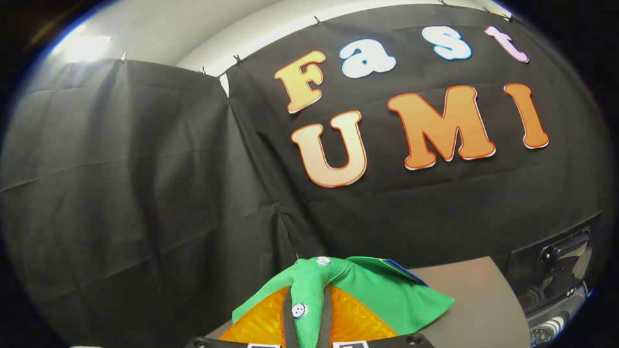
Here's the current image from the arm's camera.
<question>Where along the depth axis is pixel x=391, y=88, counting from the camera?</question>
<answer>782 mm.</answer>
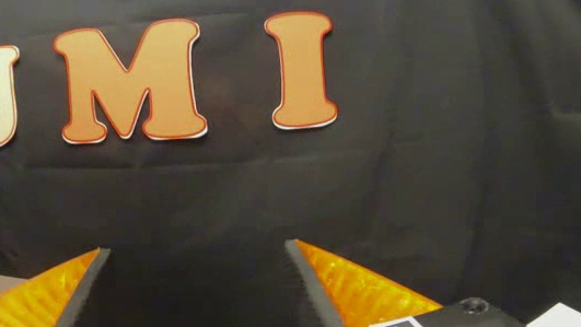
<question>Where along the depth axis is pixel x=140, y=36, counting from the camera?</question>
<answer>770 mm.</answer>
